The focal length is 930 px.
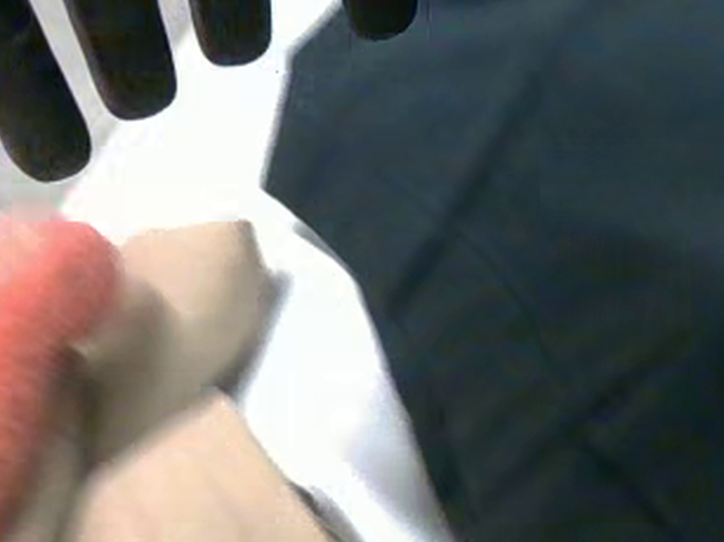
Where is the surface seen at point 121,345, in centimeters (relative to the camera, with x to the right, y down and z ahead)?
(-7.6, 2.4, 29.4)

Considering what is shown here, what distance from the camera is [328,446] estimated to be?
27.0 cm

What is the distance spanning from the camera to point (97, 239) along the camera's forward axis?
10.10 inches

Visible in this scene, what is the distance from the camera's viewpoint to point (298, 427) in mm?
286

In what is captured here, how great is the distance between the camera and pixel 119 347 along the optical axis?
293mm

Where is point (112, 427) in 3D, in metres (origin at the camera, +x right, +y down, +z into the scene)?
(-0.076, 0.048, 0.283)

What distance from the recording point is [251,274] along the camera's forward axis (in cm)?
31.7

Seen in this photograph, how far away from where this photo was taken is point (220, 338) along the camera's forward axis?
0.307 meters

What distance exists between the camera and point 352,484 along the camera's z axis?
254mm

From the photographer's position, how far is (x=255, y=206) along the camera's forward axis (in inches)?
15.75

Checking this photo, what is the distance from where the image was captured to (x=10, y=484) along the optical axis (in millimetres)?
217
